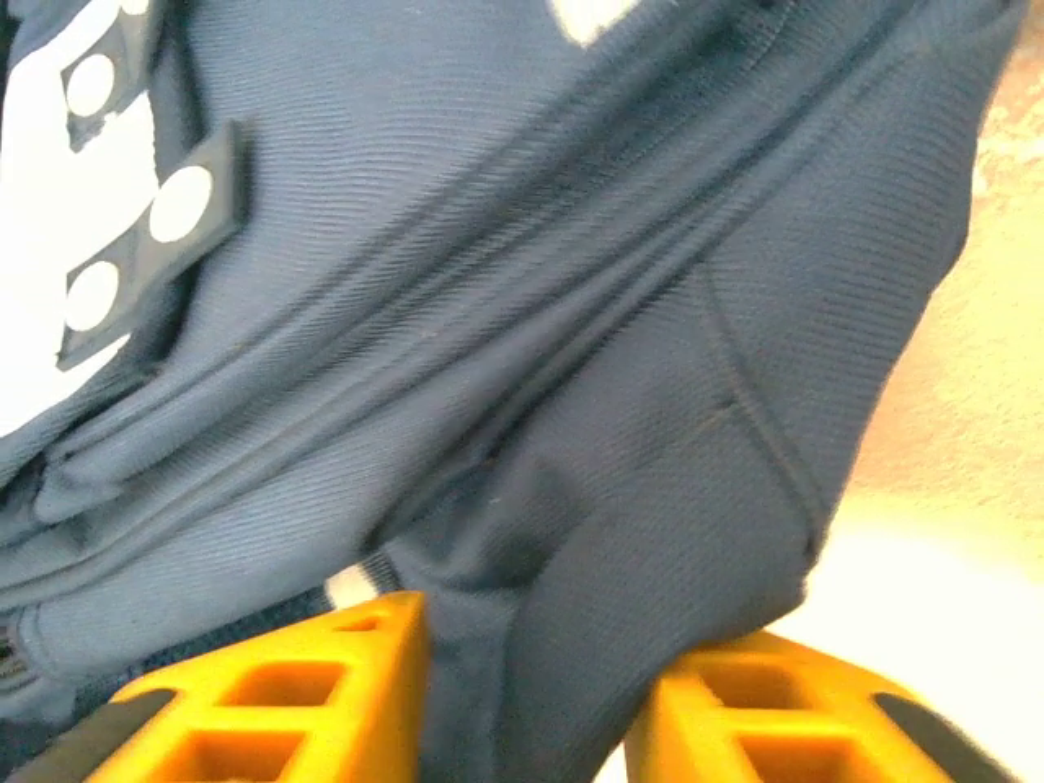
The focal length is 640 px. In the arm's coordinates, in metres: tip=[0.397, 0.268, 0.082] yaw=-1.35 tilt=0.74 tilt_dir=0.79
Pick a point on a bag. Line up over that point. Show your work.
Bag: pixel (509, 310)
Spot straight below the gripper: (522, 619)
Error right in the picture ≈ 0.003 m
Error up in the picture ≈ 0.043 m
Picture right, in the arm's axes = (cos(yaw), sin(yaw)) = (cos(-1.35), sin(-1.35)) = (0.219, -0.976)
Picture up, in the arm's axes = (-sin(yaw), cos(yaw)) = (0.976, 0.219)
Move = error right × picture right + error up × picture up = 0.003 × (0.219, -0.976) + 0.043 × (0.976, 0.219) = (0.043, 0.006) m
Goal = tip + move = (0.397, 0.268) + (0.043, 0.006) = (0.440, 0.274) m
Length of the move = √(0.043² + 0.006²) = 0.043 m
Lined up already (within 0.02 m)? 0.043 ≥ 0.02, so no
